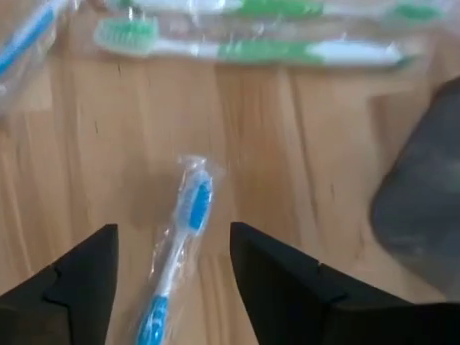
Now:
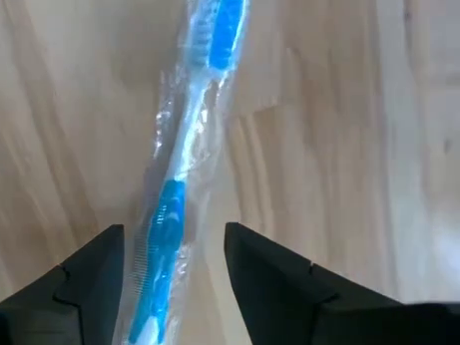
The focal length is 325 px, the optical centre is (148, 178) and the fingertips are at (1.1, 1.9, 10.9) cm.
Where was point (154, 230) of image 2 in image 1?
[142, 332]
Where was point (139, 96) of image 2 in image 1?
[143, 237]
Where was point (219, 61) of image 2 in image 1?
[194, 225]
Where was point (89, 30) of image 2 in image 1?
[117, 197]
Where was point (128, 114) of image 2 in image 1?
[134, 248]
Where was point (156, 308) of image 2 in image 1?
out of view
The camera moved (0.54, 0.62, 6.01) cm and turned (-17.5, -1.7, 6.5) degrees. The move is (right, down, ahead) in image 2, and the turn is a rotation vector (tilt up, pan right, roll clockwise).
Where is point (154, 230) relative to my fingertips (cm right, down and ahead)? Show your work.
Match in image 1: (142, 332)
Lens distortion: small
With the camera's turn undone = (142, 332) rotated by (17.5, 1.7, -6.5) degrees = (162, 222)
Disparity in x = 162 - 154 = 8 px, too small to triangulate
Depth ≈ 10.9 cm
Right of the camera = (x - centre x) × depth / focal length = (154 - 148) × 10.9 / 325 = 0.2 cm
Down from the camera = (y - centre y) × depth / focal length = (230 - 178) × 10.9 / 325 = 1.7 cm
Offset = (right, down, depth) - fingertips = (0.2, 1.7, 10.9) - (1.1, 1.9, 10.9) = (-0.9, -0.2, 0.0) cm
Would the fingertips close on that exact spot? yes
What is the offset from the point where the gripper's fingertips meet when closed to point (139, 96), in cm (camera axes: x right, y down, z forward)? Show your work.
Match in image 1: (143, 237)
Lens distortion: small
With the camera's turn undone = (143, 237) rotated by (17.5, 1.7, -6.5) degrees = (154, 137)
Disparity in y = 137 - 96 = 41 px
Pixels from centre = 137 - 178 = -41 px
Depth = (focal length × move down - pixels from centre × move ahead) / disparity = (325 × 0.62 - (-41) × 6.01) / 41 = (201.5 - (-246.41)) / 41 = 447.91 / 41 = 10.9 cm
Right of the camera = (x - centre x) × depth / focal length = (139 - 148) × 10.9 / 325 = -0.3 cm
Down from the camera = (y - centre y) × depth / focal length = (96 - 178) × 10.9 / 325 = -2.8 cm
Offset = (right, down, depth) - fingertips = (-0.3, -2.8, 10.9) - (1.1, 1.9, 10.9) = (-1.4, -4.7, 0.0) cm
Would the fingertips close on that exact spot? no
